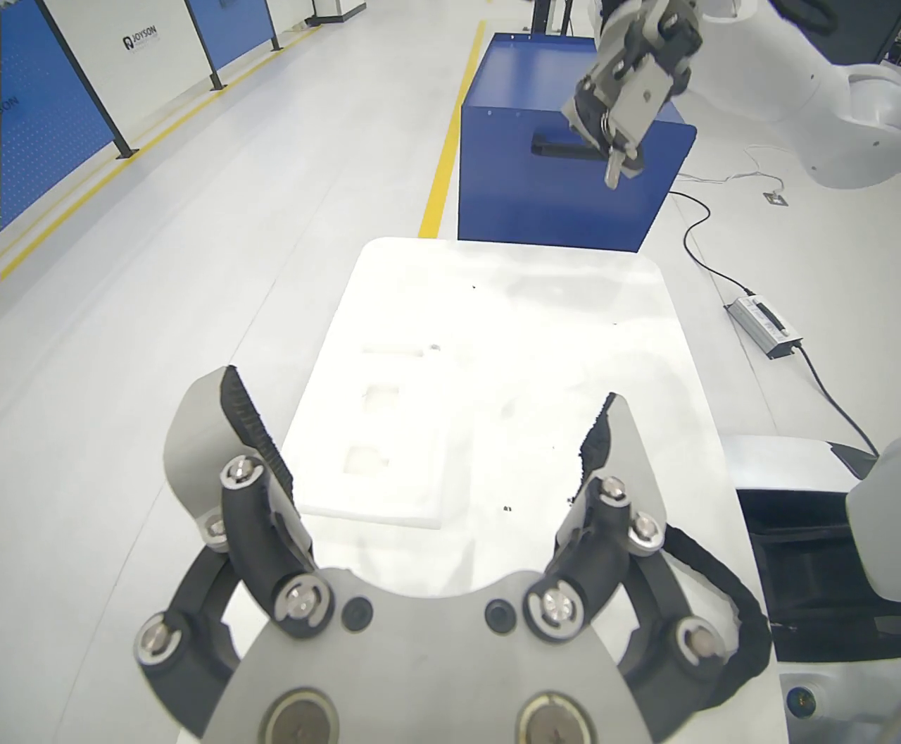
physical length of the power adapter at (752, 313): 0.28 metres
